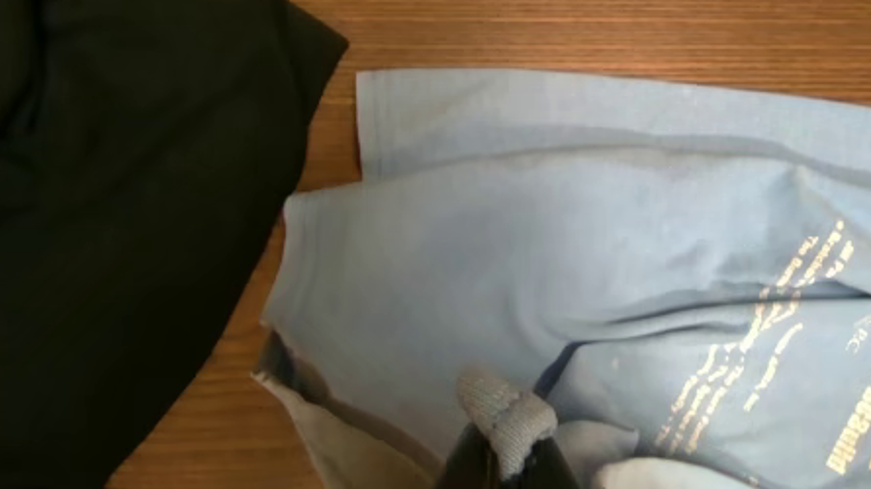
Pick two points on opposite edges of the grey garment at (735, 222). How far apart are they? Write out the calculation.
Physical size ≈ 19.3 cm
Endpoints: (689, 457), (760, 95)
Size in pixels = √((760 − 689)² + (457 − 95)²) = 369 px
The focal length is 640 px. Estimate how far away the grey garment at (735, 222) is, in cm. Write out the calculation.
Depth = focal length × physical size / size in pixels = 640 × 19.3 / 369 = 33.5 cm
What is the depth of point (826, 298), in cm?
33.3
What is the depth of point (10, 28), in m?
0.280
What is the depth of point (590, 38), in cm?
32.5
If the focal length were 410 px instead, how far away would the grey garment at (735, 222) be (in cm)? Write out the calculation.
Depth = focal length × physical size / size in pixels = 410 × 19.3 / 369 = 21.4 cm
